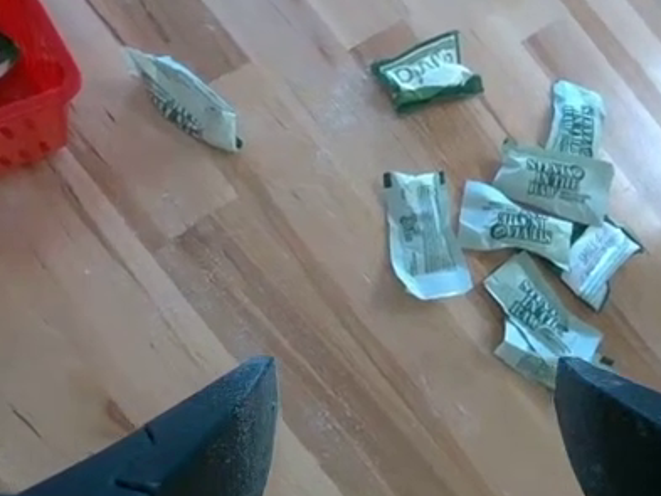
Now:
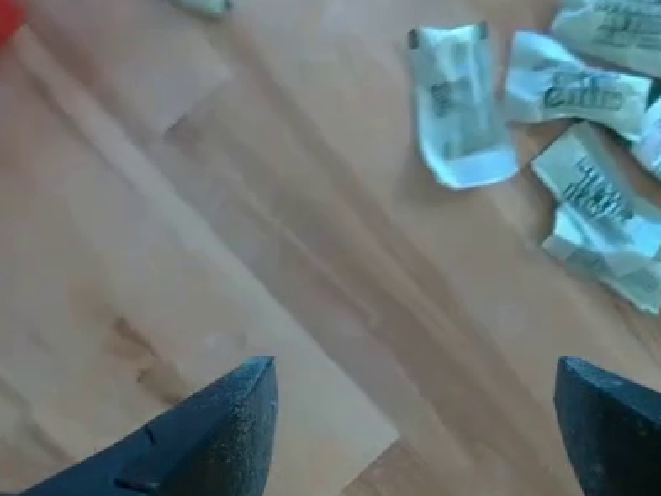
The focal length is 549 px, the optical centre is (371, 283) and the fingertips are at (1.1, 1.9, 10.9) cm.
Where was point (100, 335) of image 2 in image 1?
[90, 418]
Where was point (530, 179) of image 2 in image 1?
[482, 295]
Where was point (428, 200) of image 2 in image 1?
[397, 309]
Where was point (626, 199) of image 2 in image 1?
[561, 315]
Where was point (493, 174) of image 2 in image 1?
[452, 288]
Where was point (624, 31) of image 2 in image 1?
[549, 185]
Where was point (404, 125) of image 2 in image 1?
[378, 246]
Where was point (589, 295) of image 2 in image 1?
[537, 401]
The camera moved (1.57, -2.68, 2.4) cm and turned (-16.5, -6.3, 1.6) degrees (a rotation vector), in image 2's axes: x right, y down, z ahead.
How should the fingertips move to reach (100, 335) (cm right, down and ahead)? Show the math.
In image 1: (90, 418)
Lens distortion: small
Corrected for the turn = (90, 418) rotated by (16.5, 6.3, -1.6) degrees = (171, 261)
Shift in y = 261 - 335 = -74 px
Pixels from centre = 261 - 283 = -22 px
Depth = (focal length * move down - pixels from centre * move ahead) / shift = (549 * (-2.68) - (-22) * 2.4) / (-74) = (-1471.32 - (-52.8)) / (-74) = -1418.52 / (-74) = 19.2 cm
Right of the camera = (x - centre x) * depth / focal length = (100 - 371) * 19.2 / 549 = -9.5 cm
Down from the camera = (y - centre y) * depth / focal length = (335 - 283) * 19.2 / 549 = 1.8 cm
Offset = (right, down, depth) - fingertips = (-9.5, 1.8, 19.2) - (1.1, 1.9, 10.9) = (-10.6, -0.1, 8.3) cm
Between the fingers? no
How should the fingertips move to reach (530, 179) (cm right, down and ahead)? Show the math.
In image 1: (482, 295)
Lens distortion: small
Corrected for the turn = (482, 295) rotated by (16.5, 6.3, -1.6) degrees = (550, 127)
Shift in y = 127 - 179 = -52 px
Pixels from centre = 127 - 283 = -156 px
Depth = (focal length * move down - pixels from centre * move ahead) / shift = (549 * (-2.68) - (-156) * 2.4) / (-52) = (-1471.32 - (-374.4)) / (-52) = -1096.92 / (-52) = 21.1 cm
Right of the camera = (x - centre x) * depth / focal length = (530 - 371) * 21.1 / 549 = 6.1 cm
Down from the camera = (y - centre y) * depth / focal length = (179 - 283) * 21.1 / 549 = -4.0 cm
Offset = (right, down, depth) - fingertips = (6.1, -4.0, 21.1) - (1.1, 1.9, 10.9) = (5.0, -5.9, 10.2) cm
Between the fingers? no
